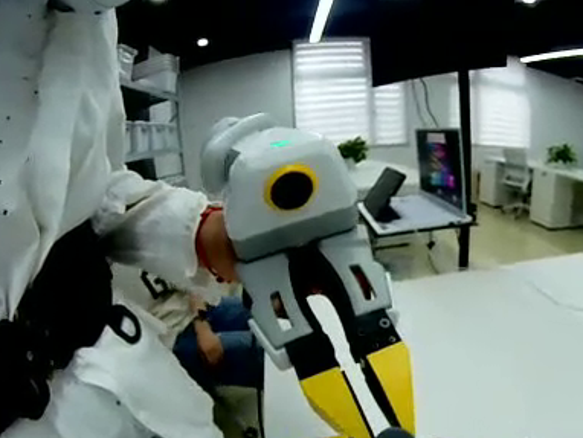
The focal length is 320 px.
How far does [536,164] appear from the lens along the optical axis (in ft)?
10.999

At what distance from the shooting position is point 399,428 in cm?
10.0

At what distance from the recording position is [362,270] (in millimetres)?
171

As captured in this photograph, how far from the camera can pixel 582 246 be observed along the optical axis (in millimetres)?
2446

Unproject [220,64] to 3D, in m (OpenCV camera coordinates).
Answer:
(-1.108, -2.157, 4.130)

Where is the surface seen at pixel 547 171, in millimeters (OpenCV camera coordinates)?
(2879, -723, 2918)

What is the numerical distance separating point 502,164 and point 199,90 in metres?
4.310

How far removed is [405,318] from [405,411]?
48.1 cm

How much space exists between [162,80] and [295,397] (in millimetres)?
2833

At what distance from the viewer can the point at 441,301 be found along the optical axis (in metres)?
0.586

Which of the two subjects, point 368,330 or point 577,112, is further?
point 577,112

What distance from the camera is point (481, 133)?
4.214 m

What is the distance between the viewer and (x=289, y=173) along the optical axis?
0.520 ft

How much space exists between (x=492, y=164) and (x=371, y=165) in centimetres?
205.2

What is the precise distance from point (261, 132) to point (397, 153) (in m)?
4.647

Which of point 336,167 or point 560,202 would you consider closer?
point 336,167

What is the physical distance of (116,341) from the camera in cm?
20.4

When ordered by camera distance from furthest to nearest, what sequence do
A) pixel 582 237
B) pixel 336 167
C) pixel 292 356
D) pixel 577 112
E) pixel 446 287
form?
1. pixel 577 112
2. pixel 582 237
3. pixel 446 287
4. pixel 336 167
5. pixel 292 356

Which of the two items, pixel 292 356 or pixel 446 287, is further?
pixel 446 287

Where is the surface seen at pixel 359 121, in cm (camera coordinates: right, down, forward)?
(88.4, -140.9, 441.5)

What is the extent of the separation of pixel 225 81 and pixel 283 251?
14.939 ft

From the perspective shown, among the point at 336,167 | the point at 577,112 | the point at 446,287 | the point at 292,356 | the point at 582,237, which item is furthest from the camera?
the point at 577,112

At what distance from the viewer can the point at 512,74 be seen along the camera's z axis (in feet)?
12.994
